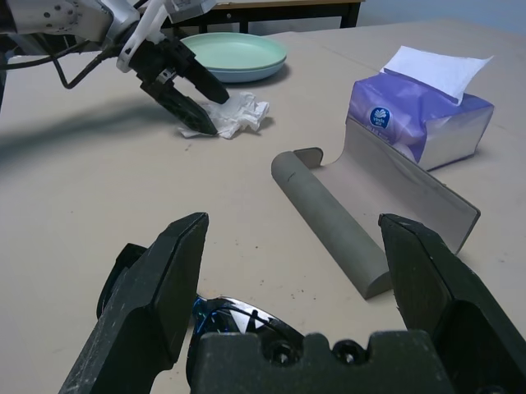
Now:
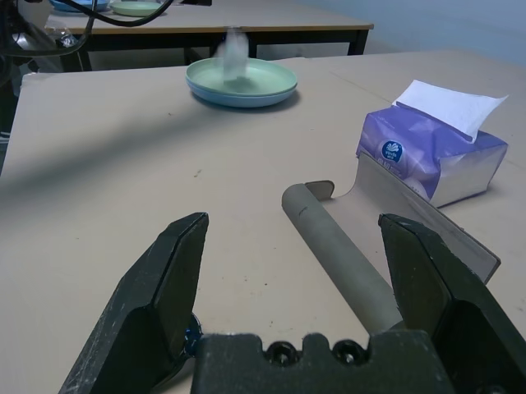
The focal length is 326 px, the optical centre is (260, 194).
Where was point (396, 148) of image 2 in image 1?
[384, 114]
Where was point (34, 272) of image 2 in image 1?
[30, 243]
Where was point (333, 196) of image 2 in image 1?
[322, 163]
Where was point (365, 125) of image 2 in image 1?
[353, 94]
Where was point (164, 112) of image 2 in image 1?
hidden
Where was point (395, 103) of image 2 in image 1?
[383, 70]
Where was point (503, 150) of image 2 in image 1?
[489, 112]
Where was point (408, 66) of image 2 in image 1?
[399, 37]
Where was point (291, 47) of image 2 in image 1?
[282, 23]
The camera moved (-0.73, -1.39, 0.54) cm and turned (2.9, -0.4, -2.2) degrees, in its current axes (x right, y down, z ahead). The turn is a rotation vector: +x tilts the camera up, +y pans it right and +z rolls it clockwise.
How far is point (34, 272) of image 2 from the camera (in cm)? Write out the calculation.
In image 1: (30, 243)
Lens distortion: small
Corrected for the turn = (30, 243) rotated by (-2.9, 0.4, 2.2) degrees = (29, 251)
Shift in y = 251 - 272 = -21 px
Pixels from centre = 251 - 194 = 57 px
Depth = (focal length * move down - pixels from centre * move ahead) / shift = (326 * (-1.39) - 57 * 0.54) / (-21) = (-453.14 - 30.78) / (-21) = -483.92 / (-21) = 23.0 cm
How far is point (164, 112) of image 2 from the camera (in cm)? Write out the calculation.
In image 1: hidden, so can't triangulate
Depth ≈ 46.8 cm
